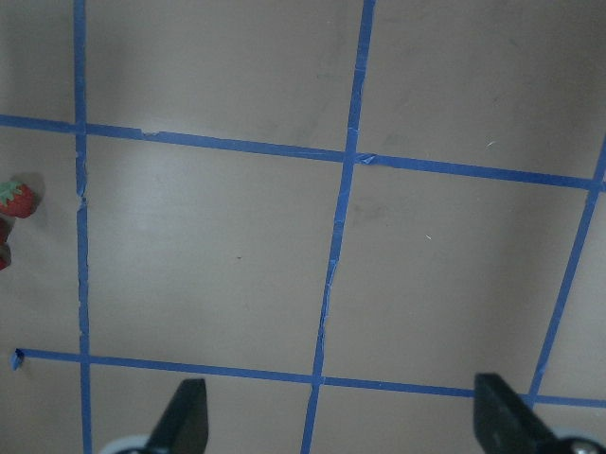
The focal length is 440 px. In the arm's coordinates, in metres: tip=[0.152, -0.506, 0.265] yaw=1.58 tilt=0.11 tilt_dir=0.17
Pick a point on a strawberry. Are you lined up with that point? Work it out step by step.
Strawberry: pixel (15, 194)
Where the gripper would land: (314, 230)
Gap right in the picture ≈ -0.262 m
Gap up in the picture ≈ 0.045 m
Picture right, in the arm's axes = (cos(yaw), sin(yaw)) = (cos(1.58), sin(1.58)) = (-0.009, 1.000)
Picture up, in the arm's axes = (-sin(yaw), cos(yaw)) = (-1.000, -0.009)
Move = gap right · picture right + gap up · picture up = -0.262 · (-0.009, 1.000) + 0.045 · (-1.000, -0.009) = (-0.043, -0.262) m
New position = tip + move = (0.152, -0.506) + (-0.043, -0.262) = (0.109, -0.768) m
Length of the move = √((-0.043)² + (-0.262)²) = 0.266 m
Lined up (within 0.02 m)? 0.266 ≥ 0.02, so no
